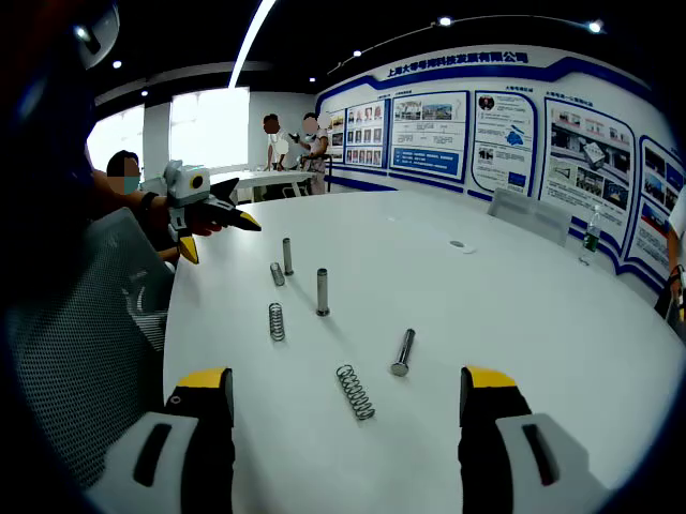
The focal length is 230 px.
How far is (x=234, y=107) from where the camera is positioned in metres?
3.357

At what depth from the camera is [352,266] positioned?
384mm

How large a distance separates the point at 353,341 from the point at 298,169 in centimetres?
287.5

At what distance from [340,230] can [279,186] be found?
7.535ft

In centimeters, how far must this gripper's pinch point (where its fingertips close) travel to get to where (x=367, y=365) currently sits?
8.4

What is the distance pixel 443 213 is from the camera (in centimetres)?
80.8

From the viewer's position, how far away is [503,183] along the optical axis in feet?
5.503

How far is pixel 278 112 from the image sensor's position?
393.0 cm

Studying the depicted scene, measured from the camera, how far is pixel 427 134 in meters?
2.249

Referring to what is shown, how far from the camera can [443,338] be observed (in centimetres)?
23.1

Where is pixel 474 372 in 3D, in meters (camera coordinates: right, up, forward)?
(0.063, -0.053, 0.090)

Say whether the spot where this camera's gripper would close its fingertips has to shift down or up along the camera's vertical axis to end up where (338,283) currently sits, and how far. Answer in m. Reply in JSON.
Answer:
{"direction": "up", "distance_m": 0.034}

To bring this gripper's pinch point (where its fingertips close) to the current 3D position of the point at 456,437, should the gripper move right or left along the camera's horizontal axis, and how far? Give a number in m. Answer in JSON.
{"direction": "right", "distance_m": 0.083}

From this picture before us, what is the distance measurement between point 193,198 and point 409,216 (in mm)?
619

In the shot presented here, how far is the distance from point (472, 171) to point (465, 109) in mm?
703

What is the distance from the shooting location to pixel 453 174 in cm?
213.3

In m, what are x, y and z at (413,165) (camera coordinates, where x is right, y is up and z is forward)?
(0.837, 1.260, 2.600)

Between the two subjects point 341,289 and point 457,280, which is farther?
point 457,280

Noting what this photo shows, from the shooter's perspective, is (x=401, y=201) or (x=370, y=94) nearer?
(x=401, y=201)

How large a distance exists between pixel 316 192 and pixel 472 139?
76.84 inches

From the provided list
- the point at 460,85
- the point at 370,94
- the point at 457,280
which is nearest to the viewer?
the point at 457,280

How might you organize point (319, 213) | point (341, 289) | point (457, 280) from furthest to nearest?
point (319, 213) > point (457, 280) > point (341, 289)

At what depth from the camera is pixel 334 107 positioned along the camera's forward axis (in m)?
3.665

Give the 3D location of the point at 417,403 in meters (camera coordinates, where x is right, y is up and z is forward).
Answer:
(0.060, -0.119, 0.160)

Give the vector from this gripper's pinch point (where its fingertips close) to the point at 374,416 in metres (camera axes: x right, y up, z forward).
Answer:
(0.018, -0.061, 0.026)

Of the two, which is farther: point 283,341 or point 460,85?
point 460,85

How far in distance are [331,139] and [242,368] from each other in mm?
4671
